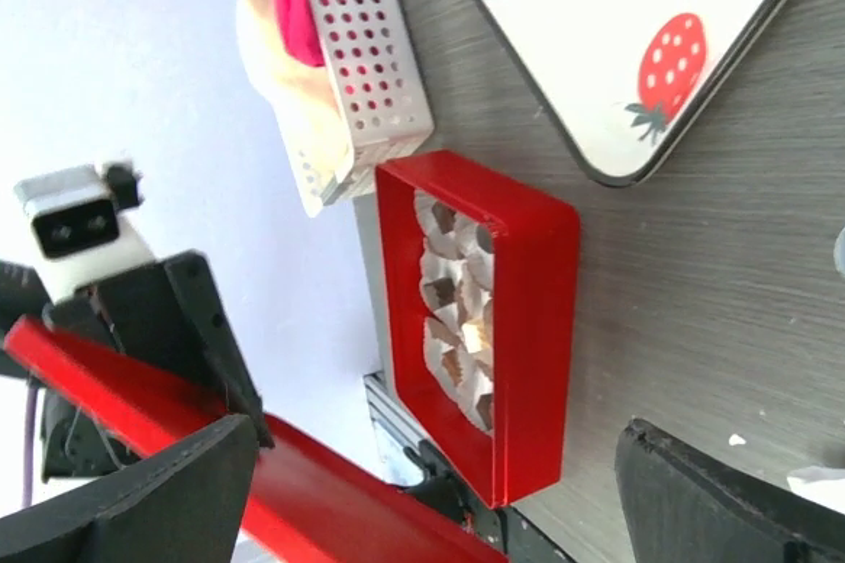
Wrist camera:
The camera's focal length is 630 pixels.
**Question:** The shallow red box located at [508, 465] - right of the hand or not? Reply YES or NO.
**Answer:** YES

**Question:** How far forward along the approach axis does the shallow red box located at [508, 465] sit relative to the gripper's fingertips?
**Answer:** Close to 0.163 m.

